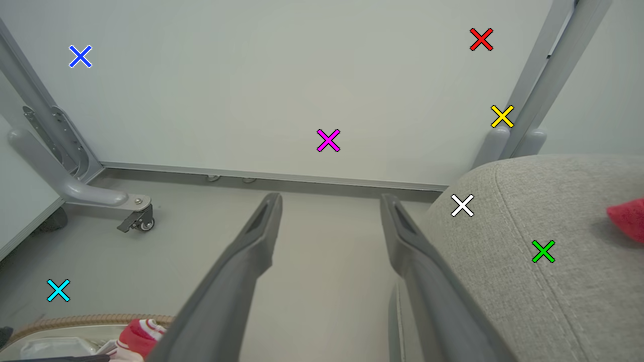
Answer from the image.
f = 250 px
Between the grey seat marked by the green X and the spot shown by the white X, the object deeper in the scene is the spot shown by the white X.
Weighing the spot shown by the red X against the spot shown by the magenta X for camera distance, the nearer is the spot shown by the red X.
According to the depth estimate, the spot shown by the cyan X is 18 inches from the camera.
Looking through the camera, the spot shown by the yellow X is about 17 inches away.
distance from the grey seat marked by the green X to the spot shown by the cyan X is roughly 30 inches
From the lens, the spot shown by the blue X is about 18 inches away.
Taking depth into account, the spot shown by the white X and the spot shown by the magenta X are 13 inches apart.
